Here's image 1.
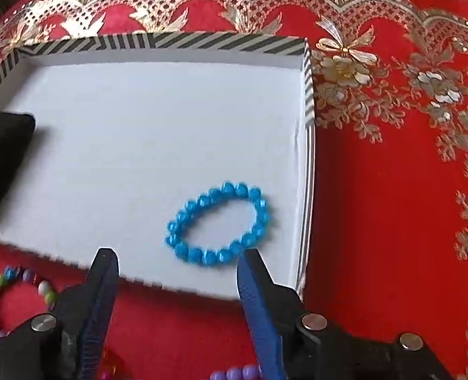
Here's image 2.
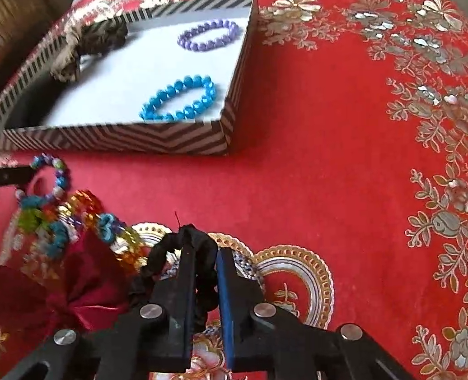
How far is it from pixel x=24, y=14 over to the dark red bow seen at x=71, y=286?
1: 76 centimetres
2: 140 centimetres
1
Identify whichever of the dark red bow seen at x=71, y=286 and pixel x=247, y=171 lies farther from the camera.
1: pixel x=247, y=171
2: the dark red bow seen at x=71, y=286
1
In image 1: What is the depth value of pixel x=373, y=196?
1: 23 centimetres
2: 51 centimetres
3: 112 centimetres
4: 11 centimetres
1
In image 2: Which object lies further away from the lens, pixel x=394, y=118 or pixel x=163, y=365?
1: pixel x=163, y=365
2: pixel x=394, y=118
2
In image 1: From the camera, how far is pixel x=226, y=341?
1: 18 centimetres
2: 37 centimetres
1
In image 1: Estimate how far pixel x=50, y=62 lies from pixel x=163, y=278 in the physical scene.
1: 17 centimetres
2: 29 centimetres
2
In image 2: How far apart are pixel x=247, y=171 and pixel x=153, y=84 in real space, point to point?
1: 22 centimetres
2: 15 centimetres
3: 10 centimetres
2
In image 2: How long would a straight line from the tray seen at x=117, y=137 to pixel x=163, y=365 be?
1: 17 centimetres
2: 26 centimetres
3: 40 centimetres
1
